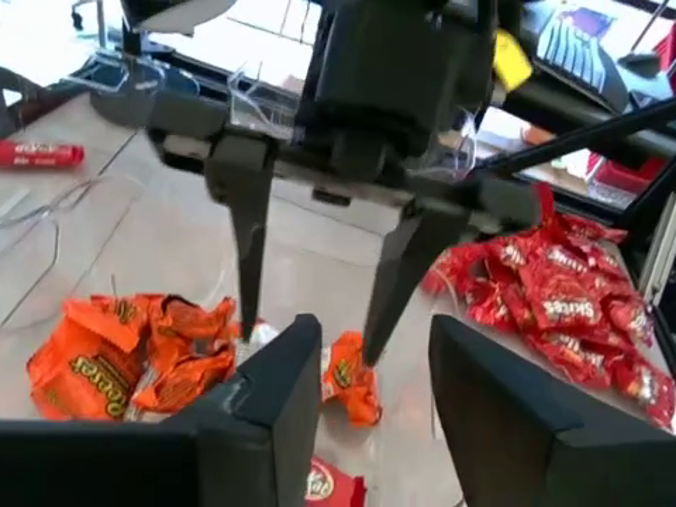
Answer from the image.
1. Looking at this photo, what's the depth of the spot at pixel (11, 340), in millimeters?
305 millimeters
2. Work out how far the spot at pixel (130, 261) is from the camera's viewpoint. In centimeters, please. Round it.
38 centimeters
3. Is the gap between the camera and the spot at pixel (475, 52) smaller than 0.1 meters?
no
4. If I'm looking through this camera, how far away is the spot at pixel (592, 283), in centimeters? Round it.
48 centimeters
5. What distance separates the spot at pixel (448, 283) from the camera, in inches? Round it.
18 inches
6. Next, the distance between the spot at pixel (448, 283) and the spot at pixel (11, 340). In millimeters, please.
372 millimeters
